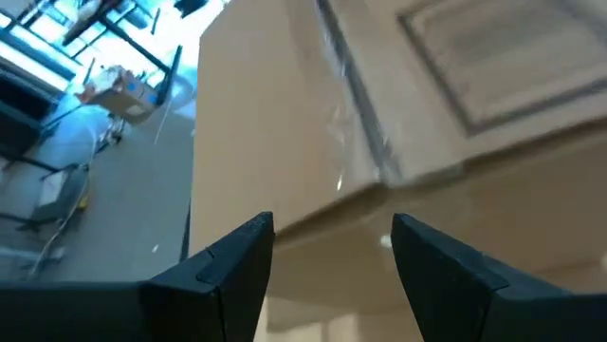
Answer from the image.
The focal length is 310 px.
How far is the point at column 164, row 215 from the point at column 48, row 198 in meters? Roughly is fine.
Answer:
1.5 metres
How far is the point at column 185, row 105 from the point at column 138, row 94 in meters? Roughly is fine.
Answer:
0.5 metres
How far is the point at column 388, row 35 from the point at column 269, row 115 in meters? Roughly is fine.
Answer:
0.1 metres
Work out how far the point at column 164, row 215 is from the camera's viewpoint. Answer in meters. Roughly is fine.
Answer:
2.0 metres
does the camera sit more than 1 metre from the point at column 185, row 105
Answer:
yes
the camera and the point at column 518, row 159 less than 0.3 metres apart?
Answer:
yes
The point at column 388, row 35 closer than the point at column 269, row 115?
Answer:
yes
